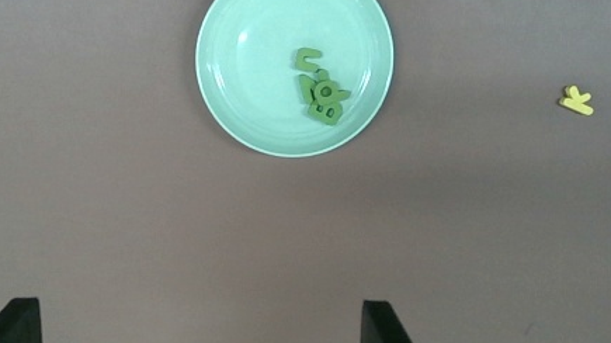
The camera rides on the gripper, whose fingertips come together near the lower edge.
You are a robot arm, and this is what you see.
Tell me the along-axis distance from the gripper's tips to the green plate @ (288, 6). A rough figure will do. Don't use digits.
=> sixteen inches
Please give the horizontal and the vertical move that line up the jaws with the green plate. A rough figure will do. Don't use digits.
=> three inches right and six inches up
